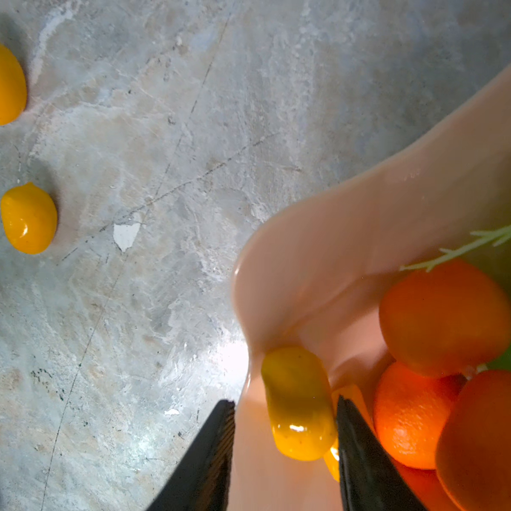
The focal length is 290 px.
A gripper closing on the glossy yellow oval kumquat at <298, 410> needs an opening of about 2 cm.
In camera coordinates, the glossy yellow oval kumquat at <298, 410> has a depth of 9 cm.
